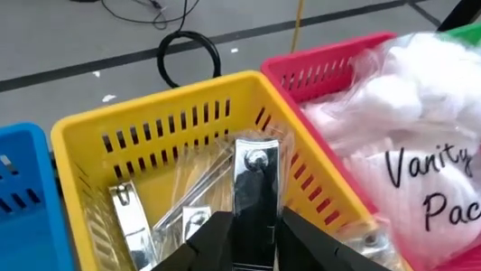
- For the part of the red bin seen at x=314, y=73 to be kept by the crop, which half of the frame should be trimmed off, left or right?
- left
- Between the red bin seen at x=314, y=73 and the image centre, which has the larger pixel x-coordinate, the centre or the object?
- the object
